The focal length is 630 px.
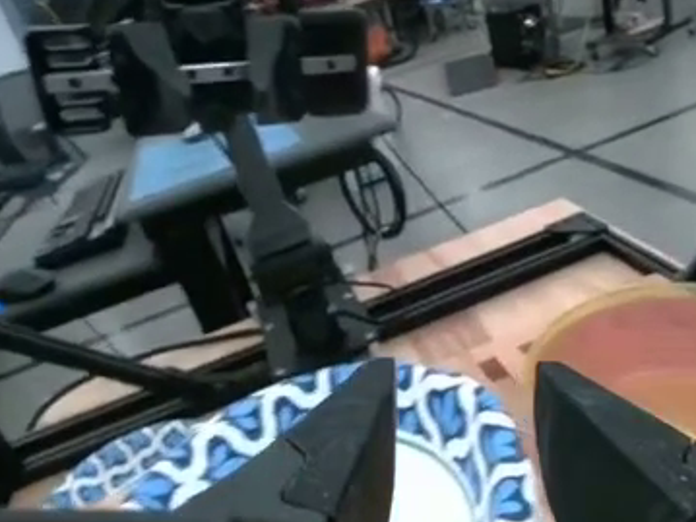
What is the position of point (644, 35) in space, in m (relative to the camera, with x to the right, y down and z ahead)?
(2.074, -1.574, 4.241)

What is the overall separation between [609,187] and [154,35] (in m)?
2.727

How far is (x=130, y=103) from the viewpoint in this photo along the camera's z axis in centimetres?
35.6

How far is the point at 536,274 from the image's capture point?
74.7 centimetres

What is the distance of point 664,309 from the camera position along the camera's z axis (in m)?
0.291

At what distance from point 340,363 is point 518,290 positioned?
227mm

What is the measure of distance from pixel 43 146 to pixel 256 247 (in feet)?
12.604

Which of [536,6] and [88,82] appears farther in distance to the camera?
[536,6]

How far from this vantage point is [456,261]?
82.9 cm

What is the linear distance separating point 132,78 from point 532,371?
257 mm

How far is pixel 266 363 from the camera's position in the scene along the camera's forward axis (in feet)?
2.360

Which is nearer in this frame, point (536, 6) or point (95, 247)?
point (95, 247)

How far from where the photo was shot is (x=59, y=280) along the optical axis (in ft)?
3.330

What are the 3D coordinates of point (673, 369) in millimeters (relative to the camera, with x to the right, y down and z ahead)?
(158, 53, 290)

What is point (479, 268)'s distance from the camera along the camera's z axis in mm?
786

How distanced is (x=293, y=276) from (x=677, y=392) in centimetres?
46.3

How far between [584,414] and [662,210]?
2.669m

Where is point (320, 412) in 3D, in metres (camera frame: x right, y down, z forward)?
(-0.003, 0.020, 0.084)

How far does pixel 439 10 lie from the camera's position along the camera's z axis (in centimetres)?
533.0

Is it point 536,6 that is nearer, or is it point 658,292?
point 658,292

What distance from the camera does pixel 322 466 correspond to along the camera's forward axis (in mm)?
69

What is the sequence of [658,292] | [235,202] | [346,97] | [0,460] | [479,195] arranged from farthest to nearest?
[479,195]
[235,202]
[0,460]
[346,97]
[658,292]

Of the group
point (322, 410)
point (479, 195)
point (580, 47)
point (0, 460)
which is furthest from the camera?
point (580, 47)
